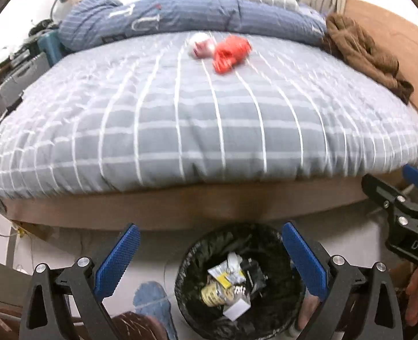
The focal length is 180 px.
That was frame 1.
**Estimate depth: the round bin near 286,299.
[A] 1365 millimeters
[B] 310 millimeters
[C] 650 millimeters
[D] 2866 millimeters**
[B]

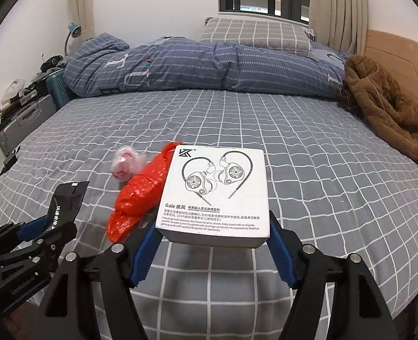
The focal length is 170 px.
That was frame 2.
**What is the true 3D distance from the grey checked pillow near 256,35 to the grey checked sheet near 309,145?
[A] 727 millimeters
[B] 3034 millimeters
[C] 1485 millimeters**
[A]

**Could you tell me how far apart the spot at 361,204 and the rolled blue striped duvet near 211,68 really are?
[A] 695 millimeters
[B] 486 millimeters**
[A]

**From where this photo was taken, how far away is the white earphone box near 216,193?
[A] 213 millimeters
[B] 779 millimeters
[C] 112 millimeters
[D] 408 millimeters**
[C]

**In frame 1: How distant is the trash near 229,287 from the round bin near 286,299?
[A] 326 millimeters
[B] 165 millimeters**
[B]

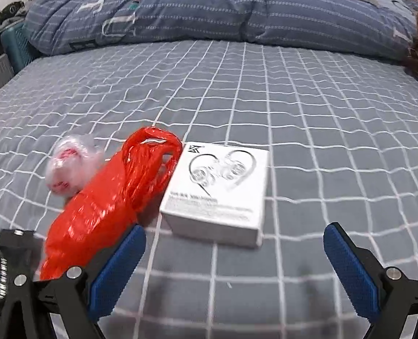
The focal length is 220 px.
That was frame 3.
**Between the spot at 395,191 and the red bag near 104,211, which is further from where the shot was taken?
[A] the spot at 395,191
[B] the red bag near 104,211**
[A]

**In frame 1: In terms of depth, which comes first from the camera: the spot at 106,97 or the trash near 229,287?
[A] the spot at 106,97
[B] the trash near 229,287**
[A]

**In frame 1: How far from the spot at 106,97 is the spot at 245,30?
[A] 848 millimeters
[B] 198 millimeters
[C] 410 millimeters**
[A]

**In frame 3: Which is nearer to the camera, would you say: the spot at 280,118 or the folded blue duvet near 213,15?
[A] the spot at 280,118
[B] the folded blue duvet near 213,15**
[A]

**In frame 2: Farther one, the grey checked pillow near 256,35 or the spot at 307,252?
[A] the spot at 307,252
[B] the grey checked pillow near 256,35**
[B]

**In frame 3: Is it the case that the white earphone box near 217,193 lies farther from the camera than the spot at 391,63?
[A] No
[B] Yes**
[A]

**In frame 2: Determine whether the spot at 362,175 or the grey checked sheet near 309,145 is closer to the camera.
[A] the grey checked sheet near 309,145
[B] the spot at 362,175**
[B]

